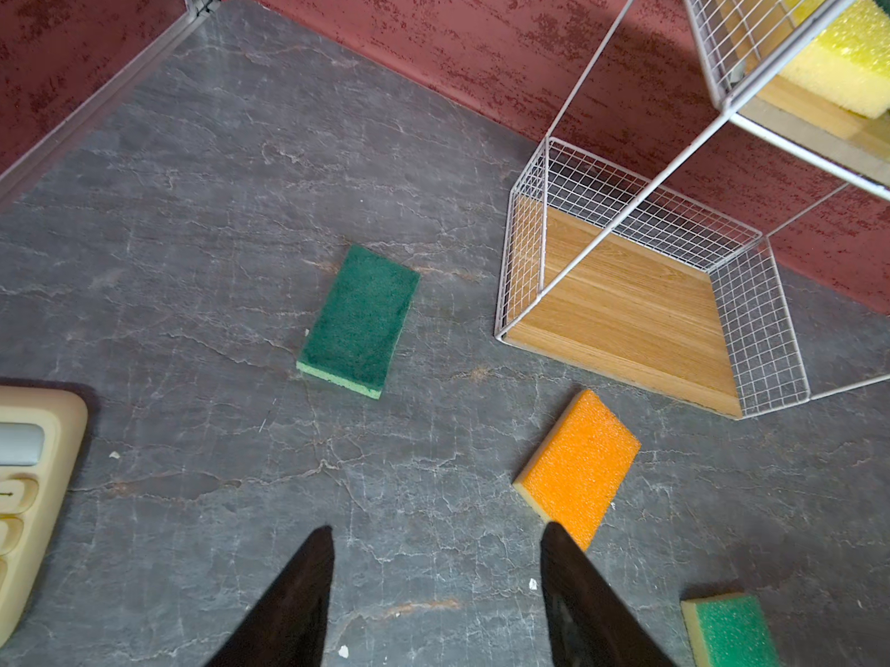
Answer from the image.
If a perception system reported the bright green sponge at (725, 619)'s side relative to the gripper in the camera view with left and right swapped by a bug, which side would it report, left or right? left
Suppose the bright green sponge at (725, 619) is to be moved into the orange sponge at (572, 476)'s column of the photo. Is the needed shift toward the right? no
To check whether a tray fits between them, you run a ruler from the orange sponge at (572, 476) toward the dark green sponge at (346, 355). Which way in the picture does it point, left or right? left
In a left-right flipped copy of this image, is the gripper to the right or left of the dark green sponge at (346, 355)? left
